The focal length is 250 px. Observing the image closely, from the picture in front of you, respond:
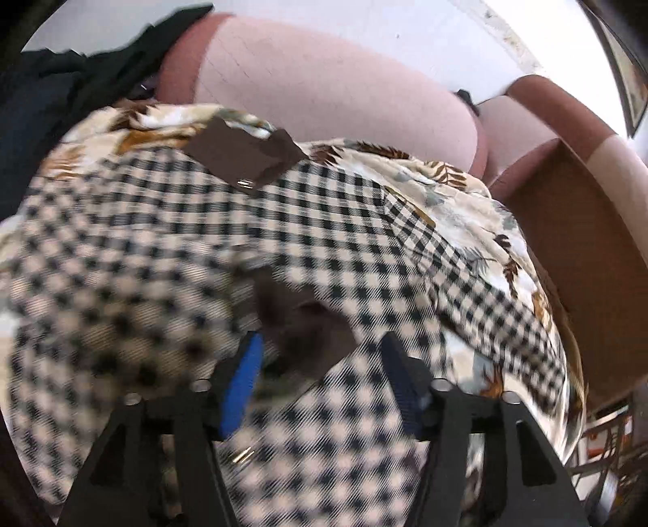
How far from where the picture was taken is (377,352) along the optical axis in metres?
0.22

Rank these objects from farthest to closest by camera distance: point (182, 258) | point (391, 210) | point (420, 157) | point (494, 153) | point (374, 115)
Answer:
point (494, 153) → point (420, 157) → point (374, 115) → point (391, 210) → point (182, 258)

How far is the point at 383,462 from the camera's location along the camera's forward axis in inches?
6.36

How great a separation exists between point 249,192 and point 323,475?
0.28 m

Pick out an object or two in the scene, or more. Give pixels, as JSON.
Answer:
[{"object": "white wall", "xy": [425, 36]}, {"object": "brown armrest", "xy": [574, 226]}]

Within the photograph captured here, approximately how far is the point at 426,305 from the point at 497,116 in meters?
0.76

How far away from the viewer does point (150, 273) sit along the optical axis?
16.9 cm

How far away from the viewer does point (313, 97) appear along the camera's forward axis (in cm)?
36.1

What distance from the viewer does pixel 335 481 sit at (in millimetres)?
142

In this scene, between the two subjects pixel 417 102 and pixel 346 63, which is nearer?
pixel 346 63

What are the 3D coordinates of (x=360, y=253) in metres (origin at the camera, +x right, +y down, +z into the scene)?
(0.041, -0.020, 0.270)

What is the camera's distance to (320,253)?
0.26 meters

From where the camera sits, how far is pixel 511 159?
1.676ft

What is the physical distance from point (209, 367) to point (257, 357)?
0.08 metres

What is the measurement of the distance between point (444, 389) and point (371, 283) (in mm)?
186

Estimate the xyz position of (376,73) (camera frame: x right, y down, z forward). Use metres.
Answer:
(0.105, -0.382, 0.360)

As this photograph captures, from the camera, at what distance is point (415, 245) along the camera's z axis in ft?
1.00

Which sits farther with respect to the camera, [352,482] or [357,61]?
[357,61]
